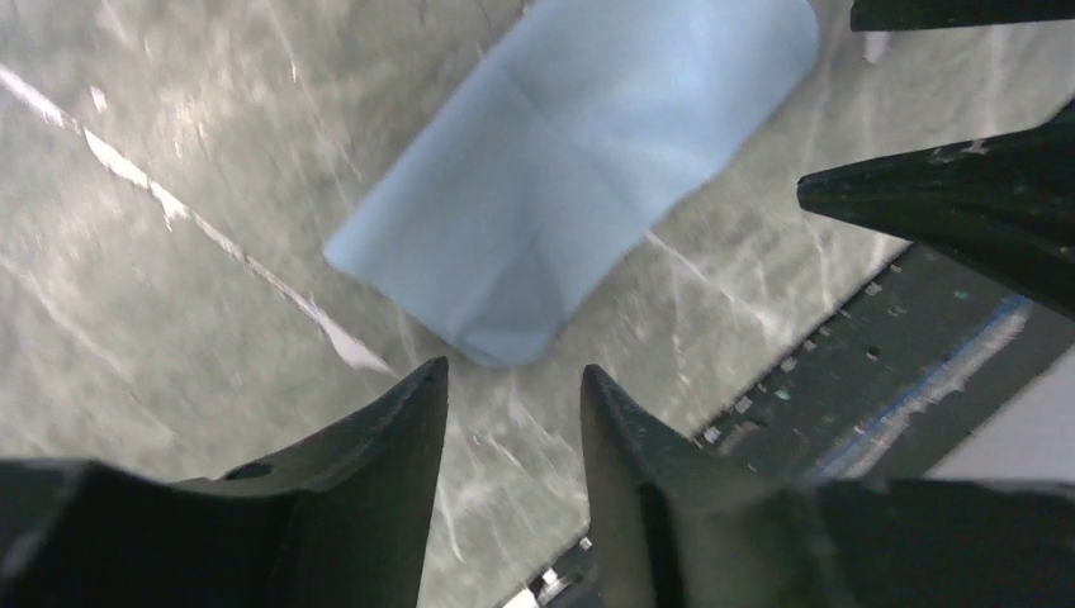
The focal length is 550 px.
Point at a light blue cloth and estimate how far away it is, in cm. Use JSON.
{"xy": [610, 107], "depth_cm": 14.7}
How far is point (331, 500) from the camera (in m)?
0.061
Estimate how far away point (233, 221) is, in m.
0.131
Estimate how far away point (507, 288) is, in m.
0.159
